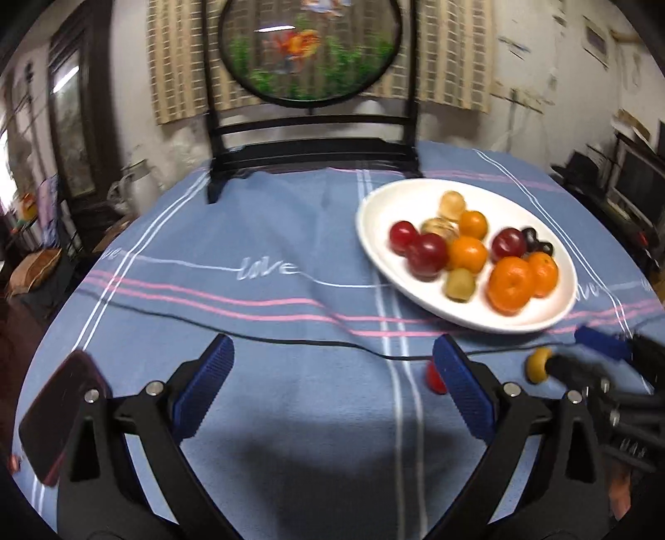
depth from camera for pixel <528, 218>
10.4 inches

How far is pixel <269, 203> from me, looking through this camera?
13.3 inches

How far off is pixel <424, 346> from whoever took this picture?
6.9 inches

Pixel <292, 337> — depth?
7.1 inches

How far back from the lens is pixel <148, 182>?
27.1 inches

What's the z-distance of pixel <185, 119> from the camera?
35.8 inches

